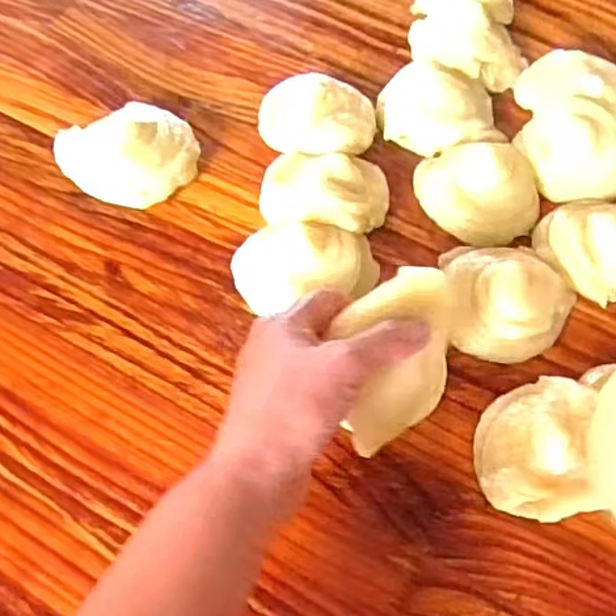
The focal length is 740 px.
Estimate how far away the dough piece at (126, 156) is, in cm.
50.6
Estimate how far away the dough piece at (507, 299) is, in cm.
46.6
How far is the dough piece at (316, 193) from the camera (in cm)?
49.4
